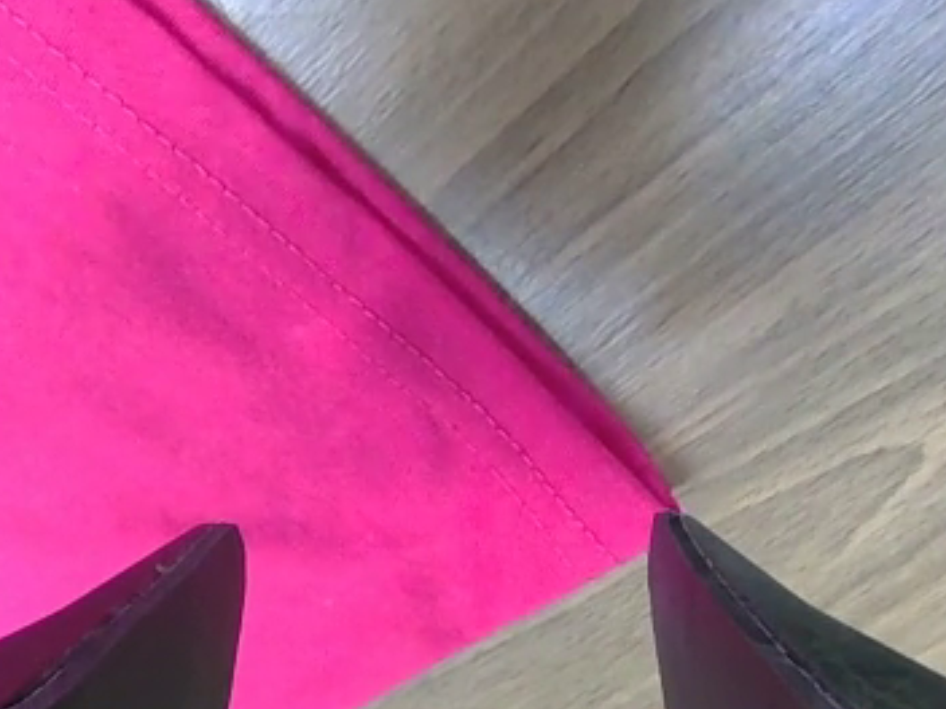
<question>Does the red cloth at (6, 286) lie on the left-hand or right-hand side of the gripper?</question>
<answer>Left</answer>
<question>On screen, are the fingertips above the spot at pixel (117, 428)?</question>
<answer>No</answer>
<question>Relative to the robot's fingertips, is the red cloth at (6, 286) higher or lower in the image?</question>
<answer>Higher</answer>
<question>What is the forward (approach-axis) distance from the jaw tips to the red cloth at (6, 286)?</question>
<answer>1.8 inches</answer>
